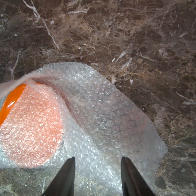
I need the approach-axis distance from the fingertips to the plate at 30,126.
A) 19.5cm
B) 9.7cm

B)

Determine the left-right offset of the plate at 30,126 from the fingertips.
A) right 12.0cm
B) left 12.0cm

B)

